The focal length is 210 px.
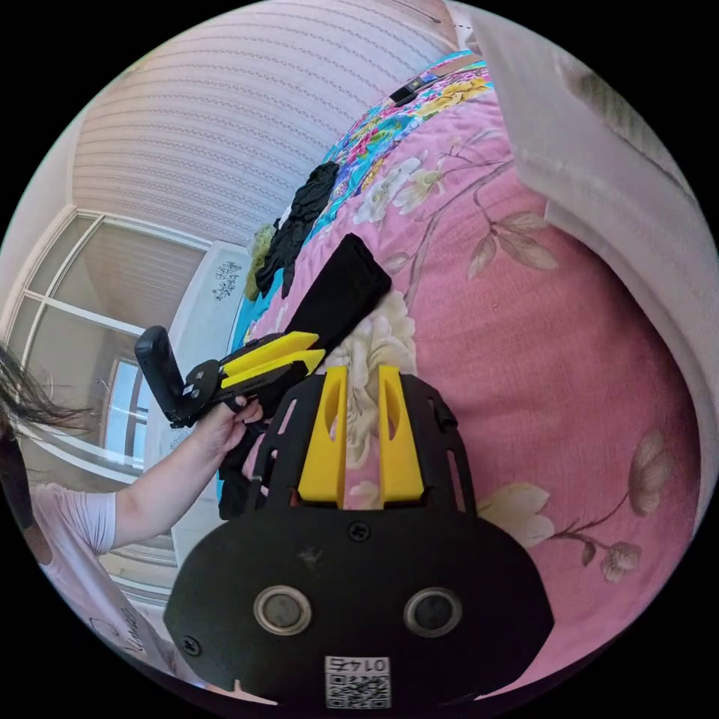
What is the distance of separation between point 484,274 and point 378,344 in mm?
106

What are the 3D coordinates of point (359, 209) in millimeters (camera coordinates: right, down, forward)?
(-5, -244, 271)

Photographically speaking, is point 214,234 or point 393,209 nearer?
point 393,209

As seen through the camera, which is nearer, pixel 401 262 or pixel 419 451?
pixel 419 451

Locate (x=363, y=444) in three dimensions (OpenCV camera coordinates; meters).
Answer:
(0.001, 0.067, 0.178)

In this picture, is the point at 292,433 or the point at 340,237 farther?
the point at 340,237

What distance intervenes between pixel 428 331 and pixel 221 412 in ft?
0.671

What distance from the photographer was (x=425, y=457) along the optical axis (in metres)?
0.069

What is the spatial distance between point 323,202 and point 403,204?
0.484 meters

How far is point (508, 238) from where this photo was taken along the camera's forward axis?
0.102 m

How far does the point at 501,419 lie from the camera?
95 millimetres

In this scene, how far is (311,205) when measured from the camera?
1.755 feet

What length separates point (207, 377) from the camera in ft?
0.617

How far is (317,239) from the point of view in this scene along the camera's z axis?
0.423m

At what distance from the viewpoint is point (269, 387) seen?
0.174m

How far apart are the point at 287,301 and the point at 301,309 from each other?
0.186 m

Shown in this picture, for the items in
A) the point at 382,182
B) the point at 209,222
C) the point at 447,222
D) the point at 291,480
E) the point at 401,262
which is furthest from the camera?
the point at 209,222

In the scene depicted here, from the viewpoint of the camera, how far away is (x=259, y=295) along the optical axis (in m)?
0.989

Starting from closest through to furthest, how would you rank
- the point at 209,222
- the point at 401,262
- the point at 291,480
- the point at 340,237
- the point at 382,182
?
1. the point at 291,480
2. the point at 401,262
3. the point at 382,182
4. the point at 340,237
5. the point at 209,222

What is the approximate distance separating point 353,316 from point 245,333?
1005mm

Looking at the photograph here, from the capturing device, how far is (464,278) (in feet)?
0.424

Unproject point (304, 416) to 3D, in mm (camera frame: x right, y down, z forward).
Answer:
(-24, 20, 84)

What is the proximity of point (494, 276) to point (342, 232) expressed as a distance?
0.872 ft
